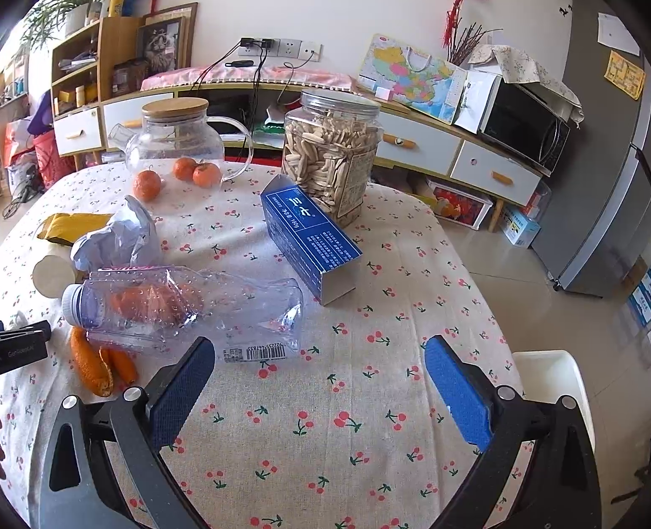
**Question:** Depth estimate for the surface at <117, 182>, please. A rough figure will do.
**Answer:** 305 mm

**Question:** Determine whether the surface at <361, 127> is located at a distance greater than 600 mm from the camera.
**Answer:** no

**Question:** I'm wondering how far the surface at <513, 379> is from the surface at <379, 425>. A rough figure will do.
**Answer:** 159 mm

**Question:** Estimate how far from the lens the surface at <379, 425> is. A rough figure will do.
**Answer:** 150 mm

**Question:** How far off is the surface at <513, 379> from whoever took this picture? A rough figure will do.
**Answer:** 192 mm

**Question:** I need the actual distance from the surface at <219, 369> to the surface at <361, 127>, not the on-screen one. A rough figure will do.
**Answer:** 248 mm

